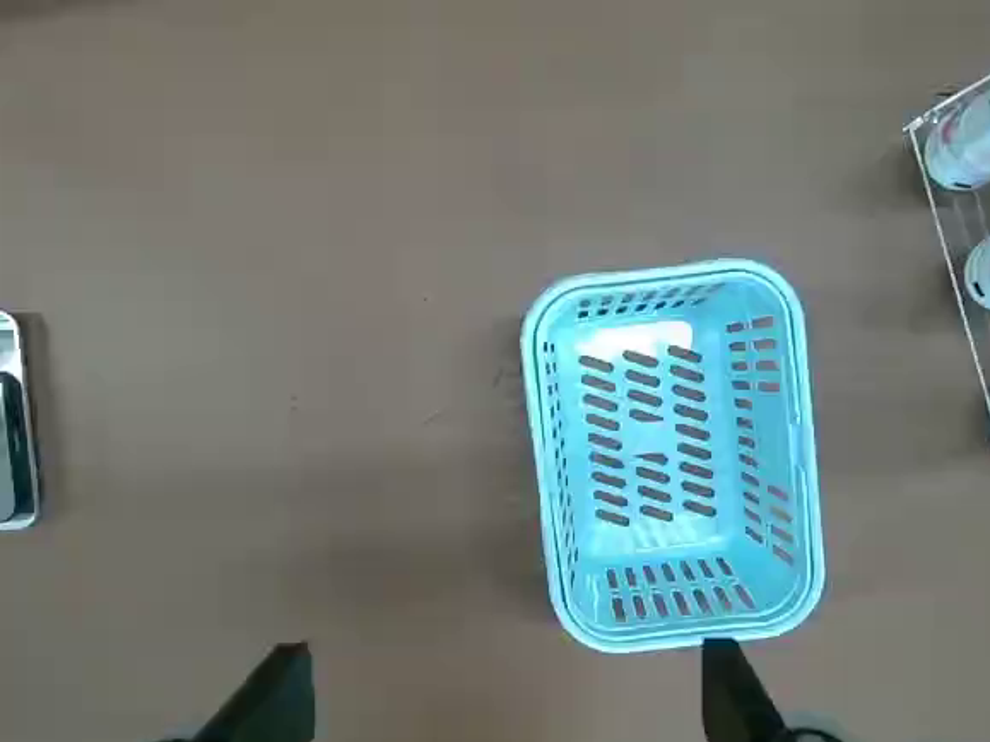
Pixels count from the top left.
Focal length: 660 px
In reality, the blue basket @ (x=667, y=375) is 0.195 m wide.
